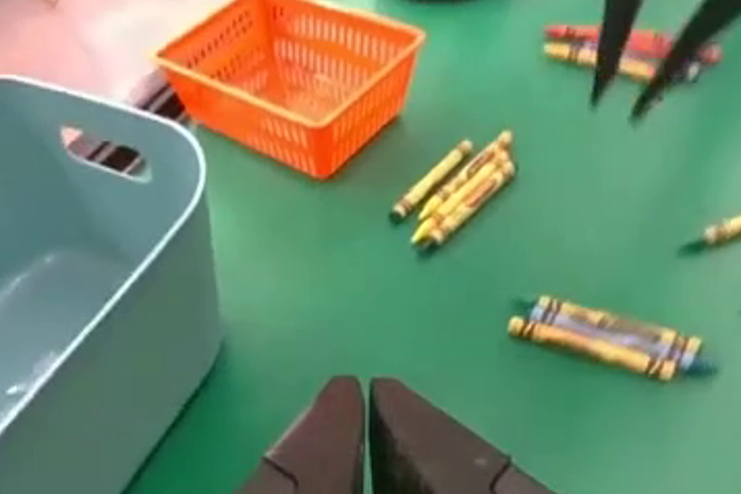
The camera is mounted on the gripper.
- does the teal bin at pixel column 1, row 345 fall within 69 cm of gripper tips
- yes
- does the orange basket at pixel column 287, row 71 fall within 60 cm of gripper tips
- yes
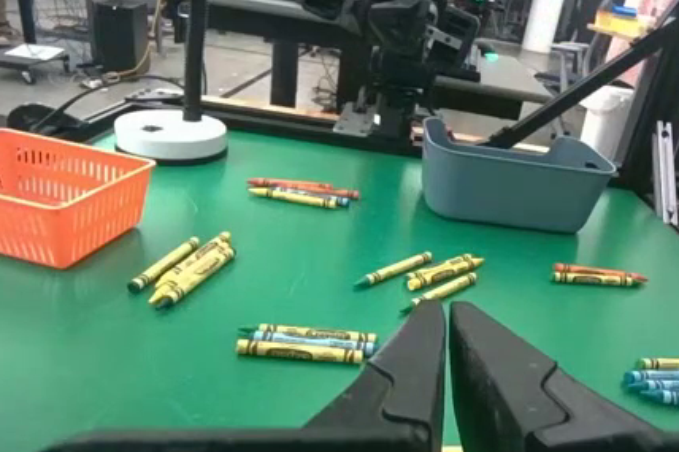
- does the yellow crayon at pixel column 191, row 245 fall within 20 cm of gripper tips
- no
